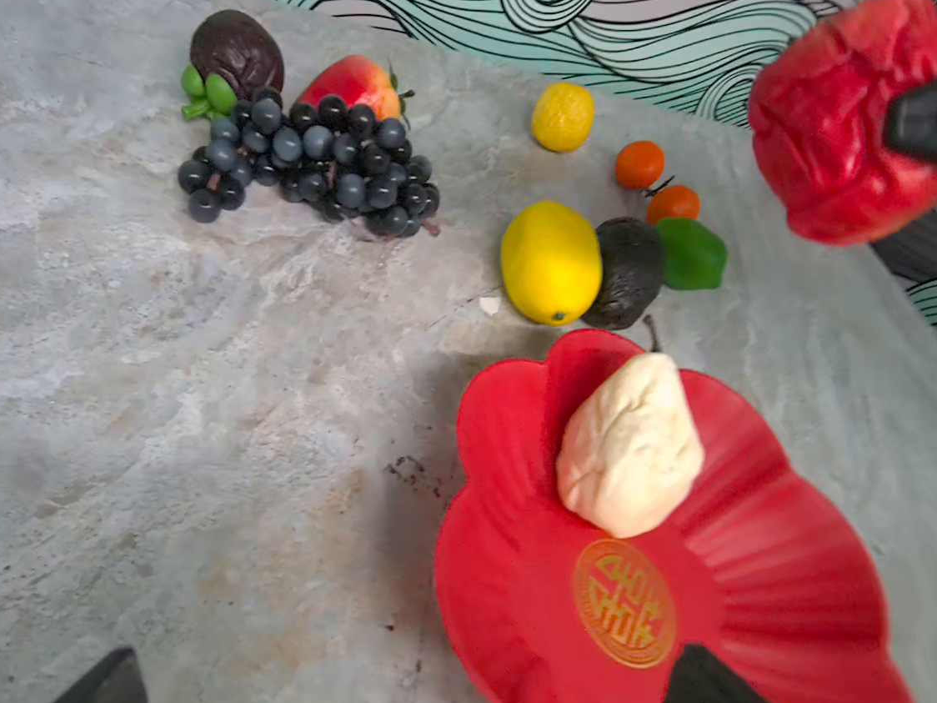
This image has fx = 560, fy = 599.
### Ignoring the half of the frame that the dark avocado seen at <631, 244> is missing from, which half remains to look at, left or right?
Right.

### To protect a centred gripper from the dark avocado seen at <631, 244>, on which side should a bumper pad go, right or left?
Right.

